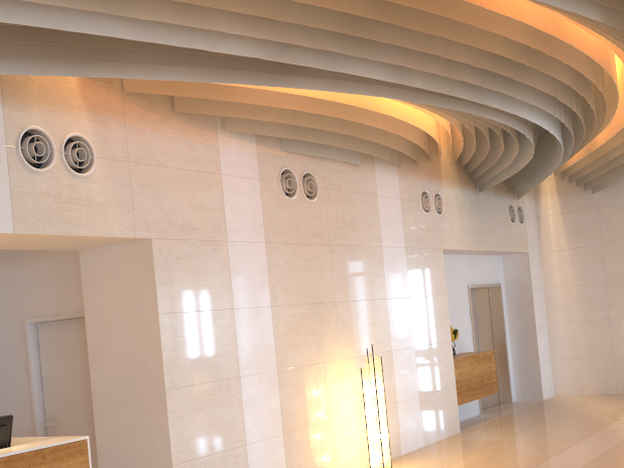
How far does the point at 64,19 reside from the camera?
5.16 meters

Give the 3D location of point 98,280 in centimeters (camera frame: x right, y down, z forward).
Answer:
(-191, 43, 814)

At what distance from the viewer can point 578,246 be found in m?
15.6

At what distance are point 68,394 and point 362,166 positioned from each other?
441cm

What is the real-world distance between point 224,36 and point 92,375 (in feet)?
12.3

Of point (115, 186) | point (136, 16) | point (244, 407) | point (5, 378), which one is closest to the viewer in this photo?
point (136, 16)

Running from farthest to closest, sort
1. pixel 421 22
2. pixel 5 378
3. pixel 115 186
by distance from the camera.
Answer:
pixel 5 378, pixel 115 186, pixel 421 22

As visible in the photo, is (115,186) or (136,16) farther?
(115,186)

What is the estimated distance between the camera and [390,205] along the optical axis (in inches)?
451

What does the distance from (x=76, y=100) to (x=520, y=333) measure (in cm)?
1026

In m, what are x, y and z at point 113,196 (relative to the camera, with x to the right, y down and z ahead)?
(-1.62, -0.30, 7.49)

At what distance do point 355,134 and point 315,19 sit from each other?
4.07m

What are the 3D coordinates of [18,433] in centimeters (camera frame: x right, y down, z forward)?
(-292, 199, 900)

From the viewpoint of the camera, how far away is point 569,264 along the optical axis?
15.6 m

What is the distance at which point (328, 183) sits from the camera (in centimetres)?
1027

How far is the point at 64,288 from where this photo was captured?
8678 millimetres

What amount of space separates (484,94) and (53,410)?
16.8ft

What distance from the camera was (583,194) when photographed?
51.0 feet

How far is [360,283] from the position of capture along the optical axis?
10577 millimetres

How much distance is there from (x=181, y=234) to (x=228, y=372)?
1.37 meters

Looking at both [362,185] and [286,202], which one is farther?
[362,185]

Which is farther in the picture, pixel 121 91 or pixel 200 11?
pixel 121 91

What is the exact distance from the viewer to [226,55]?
6.41 m
